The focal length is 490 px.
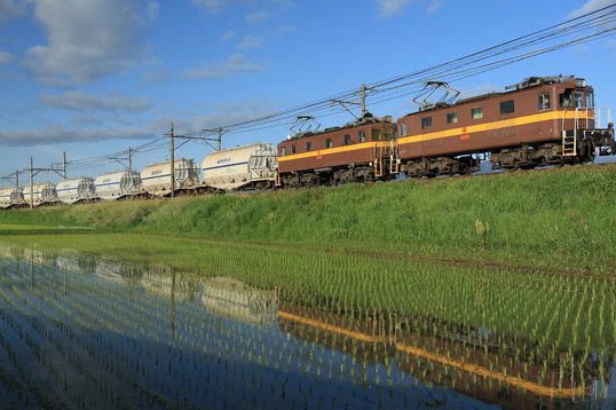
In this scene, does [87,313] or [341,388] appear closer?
[341,388]

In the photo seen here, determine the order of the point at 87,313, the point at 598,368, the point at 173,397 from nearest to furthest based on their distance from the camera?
the point at 173,397
the point at 598,368
the point at 87,313

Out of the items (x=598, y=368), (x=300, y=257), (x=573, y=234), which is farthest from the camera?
(x=300, y=257)

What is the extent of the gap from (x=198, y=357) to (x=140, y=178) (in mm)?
58489

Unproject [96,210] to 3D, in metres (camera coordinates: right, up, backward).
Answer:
(-22.58, -0.55, -51.57)

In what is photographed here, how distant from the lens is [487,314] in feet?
34.7

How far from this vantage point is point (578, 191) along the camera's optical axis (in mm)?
19452

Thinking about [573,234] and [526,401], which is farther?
[573,234]

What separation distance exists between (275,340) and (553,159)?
61.7 feet

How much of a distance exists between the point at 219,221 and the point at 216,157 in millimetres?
14742

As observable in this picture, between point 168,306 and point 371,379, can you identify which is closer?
point 371,379

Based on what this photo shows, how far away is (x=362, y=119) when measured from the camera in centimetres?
3176

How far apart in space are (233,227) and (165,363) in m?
25.2

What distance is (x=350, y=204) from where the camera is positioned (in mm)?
27381

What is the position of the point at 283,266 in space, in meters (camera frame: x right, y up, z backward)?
(-0.94, -2.33, -18.57)

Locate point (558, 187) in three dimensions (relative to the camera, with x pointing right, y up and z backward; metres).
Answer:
(9.92, 0.69, -20.17)

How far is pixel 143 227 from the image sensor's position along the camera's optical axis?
1690 inches

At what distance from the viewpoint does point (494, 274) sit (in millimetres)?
15799

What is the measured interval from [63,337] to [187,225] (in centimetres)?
2866

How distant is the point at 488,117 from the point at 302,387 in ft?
69.5

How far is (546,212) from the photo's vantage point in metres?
19.1

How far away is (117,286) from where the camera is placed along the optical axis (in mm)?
14285

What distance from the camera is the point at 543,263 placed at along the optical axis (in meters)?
16.7
